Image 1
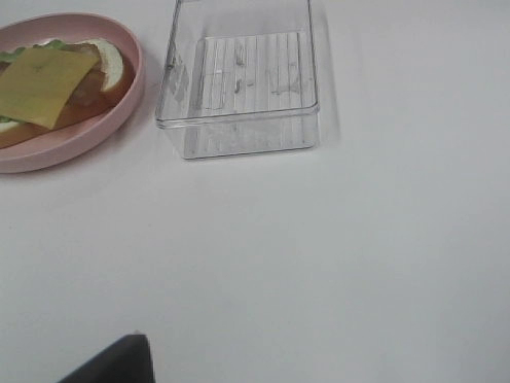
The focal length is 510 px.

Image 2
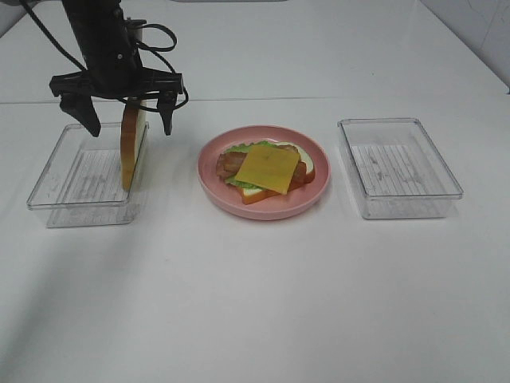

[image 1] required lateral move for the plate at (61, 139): Left.
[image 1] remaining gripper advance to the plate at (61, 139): 0.37 m.
